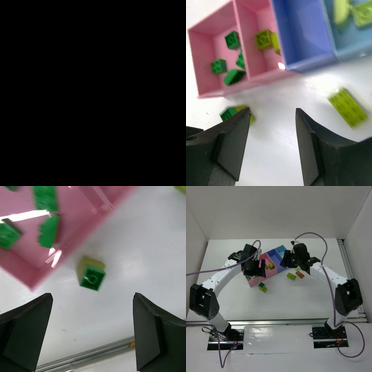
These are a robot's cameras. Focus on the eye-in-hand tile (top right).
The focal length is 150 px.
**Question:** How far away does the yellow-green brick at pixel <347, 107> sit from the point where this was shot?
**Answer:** 24.7 centimeters

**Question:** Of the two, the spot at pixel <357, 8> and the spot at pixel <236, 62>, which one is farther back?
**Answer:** the spot at pixel <236, 62>

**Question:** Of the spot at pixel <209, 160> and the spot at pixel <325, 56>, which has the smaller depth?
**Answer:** the spot at pixel <209, 160>

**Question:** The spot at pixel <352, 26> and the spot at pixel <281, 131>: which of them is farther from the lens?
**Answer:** the spot at pixel <281, 131>

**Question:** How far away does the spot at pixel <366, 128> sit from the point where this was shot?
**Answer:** 25.2 centimeters

